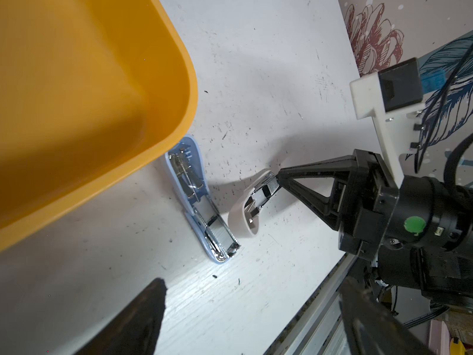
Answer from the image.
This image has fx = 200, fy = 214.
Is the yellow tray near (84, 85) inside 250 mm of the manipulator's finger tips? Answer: yep
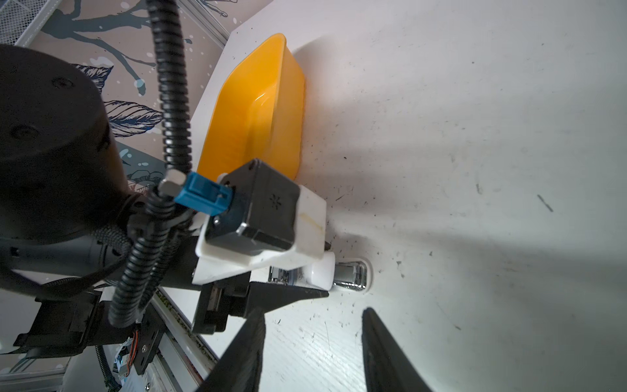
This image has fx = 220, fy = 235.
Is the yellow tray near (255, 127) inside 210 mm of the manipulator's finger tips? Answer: nope
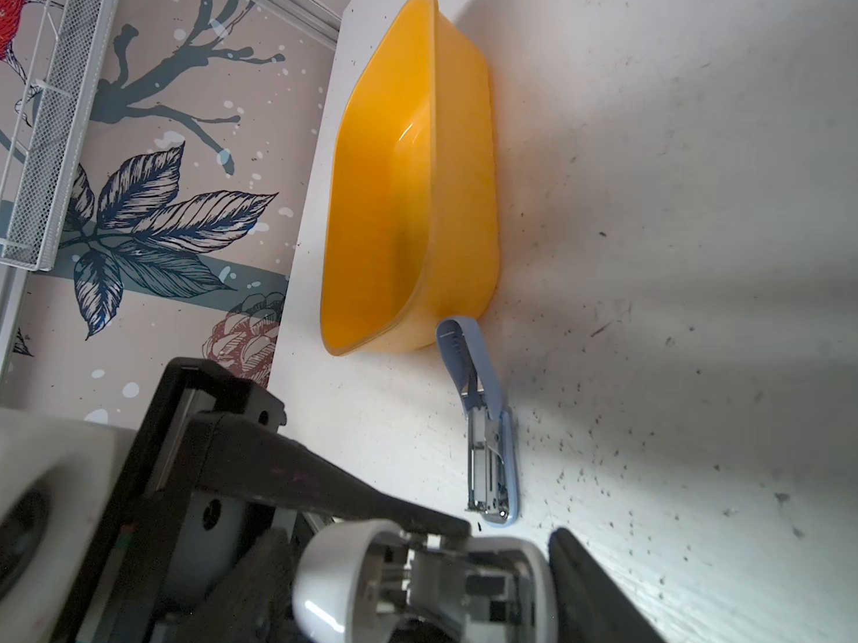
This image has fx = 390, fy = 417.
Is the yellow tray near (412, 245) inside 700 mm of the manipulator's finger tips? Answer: yep
